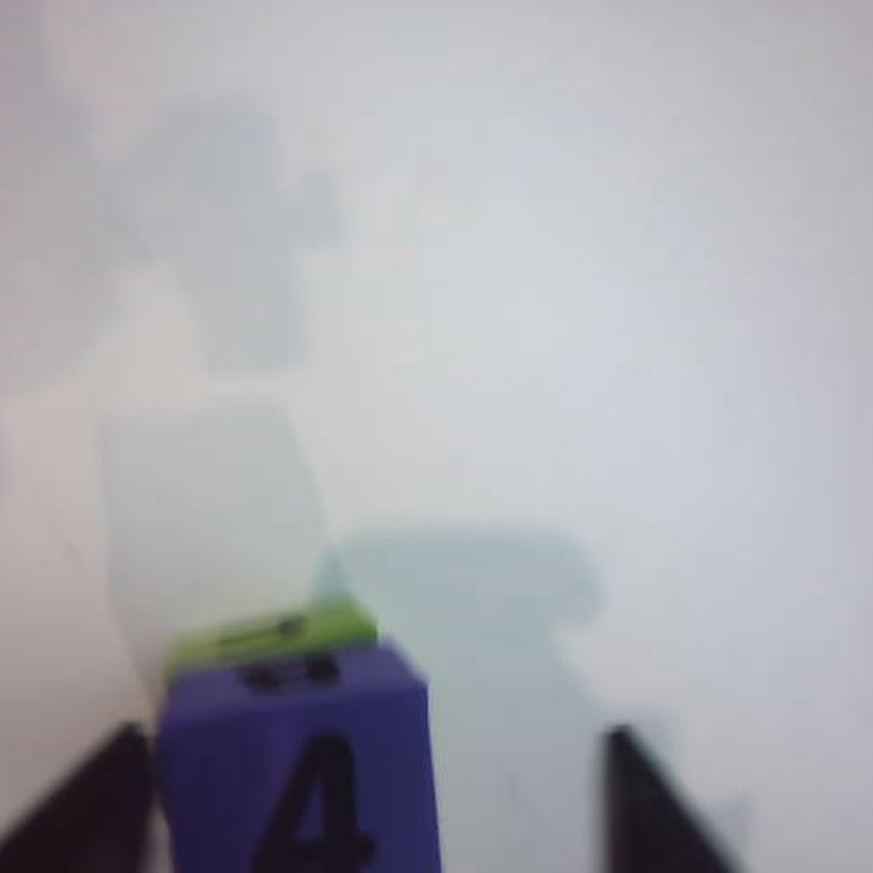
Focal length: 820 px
(1) How far does the purple block seen at column 295, row 759 sit to either side of the jaws?
[A] 2.0 cm to the right
[B] 2.0 cm to the left
Solution: B
(2) How far does the green block seen at column 331, row 622 sit to either side of the jaws?
[A] 2.6 cm to the right
[B] 2.6 cm to the left
Solution: B
(3) How far past the fingertips, in the pointing direction, is the green block seen at column 331, row 622?
[A] 19.4 cm
[B] 9.5 cm
Solution: B
(4) What vertical jog, in the gripper's own frame, puts the fingertips in line with the purple block seen at column 295, row 759?
[A] 4.3 cm up
[B] 4.3 cm down
Solution: B
(5) if the hand moves 7 cm straight ahead, does it still fall short of the purple block seen at column 295, row 759
[A] No
[B] Yes
Solution: A
